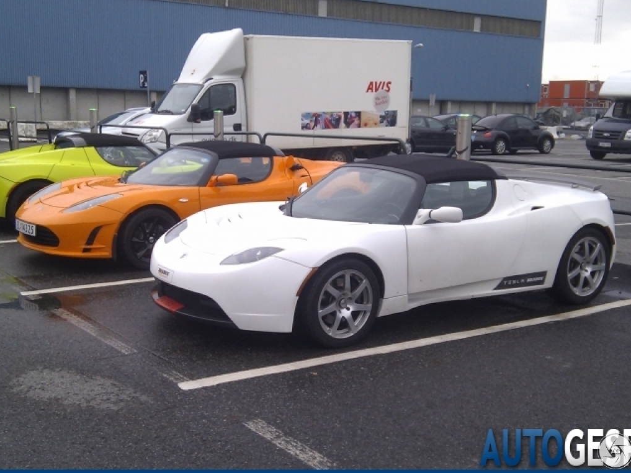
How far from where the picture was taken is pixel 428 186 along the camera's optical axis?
6.26 meters

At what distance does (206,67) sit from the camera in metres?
17.3

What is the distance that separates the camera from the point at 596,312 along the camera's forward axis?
22.4 ft

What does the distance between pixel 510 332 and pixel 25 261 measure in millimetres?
5238

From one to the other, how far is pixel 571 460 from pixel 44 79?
39930 mm

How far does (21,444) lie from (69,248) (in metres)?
4.04

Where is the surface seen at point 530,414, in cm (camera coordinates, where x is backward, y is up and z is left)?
(-449, -104, -126)

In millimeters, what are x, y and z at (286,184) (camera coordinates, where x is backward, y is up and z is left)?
(-9150, 629, 345)

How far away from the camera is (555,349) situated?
227 inches

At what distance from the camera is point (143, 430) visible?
13.4 ft

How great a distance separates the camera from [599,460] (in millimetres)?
3999

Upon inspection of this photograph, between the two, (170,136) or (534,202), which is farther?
(170,136)

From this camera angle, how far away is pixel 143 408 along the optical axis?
4374 mm

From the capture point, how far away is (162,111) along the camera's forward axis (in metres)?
17.3

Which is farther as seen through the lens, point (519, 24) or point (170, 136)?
point (519, 24)

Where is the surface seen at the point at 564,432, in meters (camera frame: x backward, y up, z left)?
(-4.26, -1.09, -1.38)

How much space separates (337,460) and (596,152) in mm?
25396

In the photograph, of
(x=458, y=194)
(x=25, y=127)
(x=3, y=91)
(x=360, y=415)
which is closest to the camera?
(x=360, y=415)

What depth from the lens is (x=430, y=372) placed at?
16.9ft

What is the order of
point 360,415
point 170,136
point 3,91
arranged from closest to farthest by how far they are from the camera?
point 360,415 < point 170,136 < point 3,91

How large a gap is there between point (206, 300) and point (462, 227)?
219 cm

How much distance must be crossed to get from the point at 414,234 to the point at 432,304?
1.22 metres
